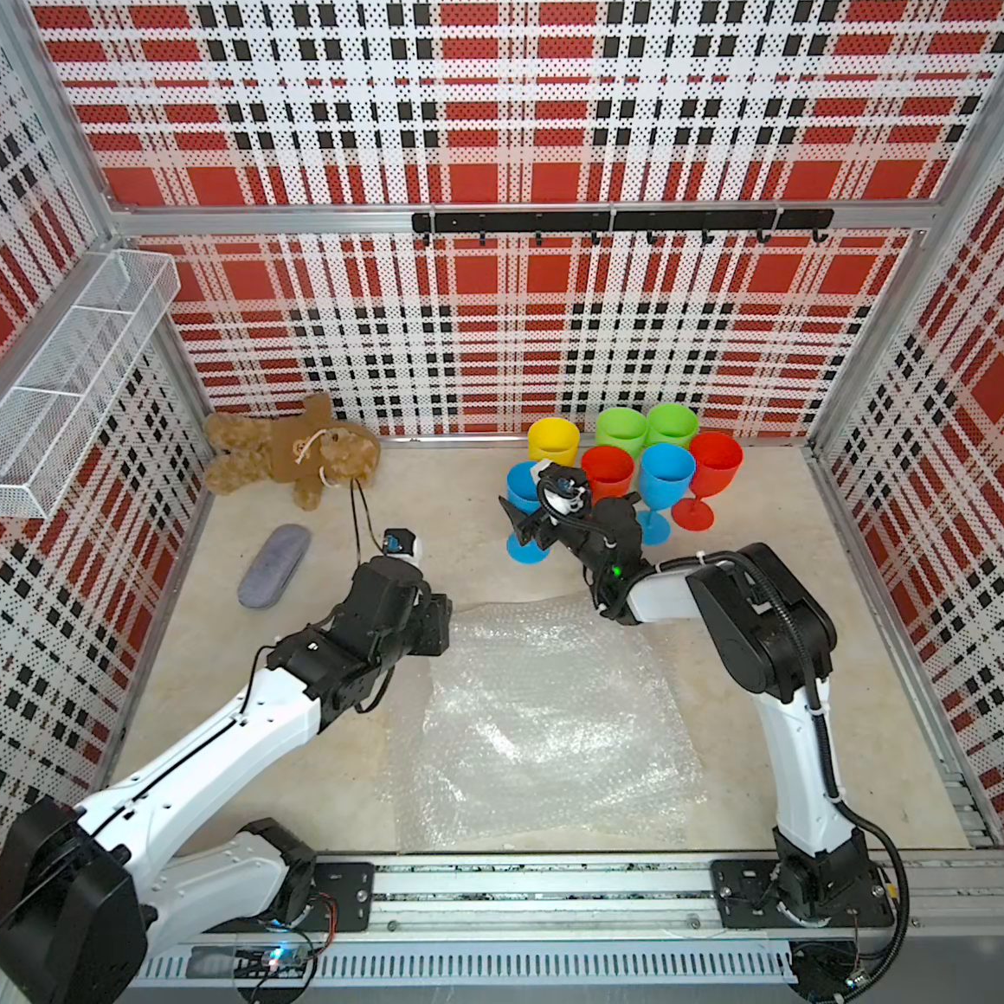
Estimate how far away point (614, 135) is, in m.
0.84
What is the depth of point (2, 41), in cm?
73.1
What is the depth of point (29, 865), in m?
0.40
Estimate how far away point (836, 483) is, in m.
1.22
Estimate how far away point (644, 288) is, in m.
1.03
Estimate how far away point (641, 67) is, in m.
0.78
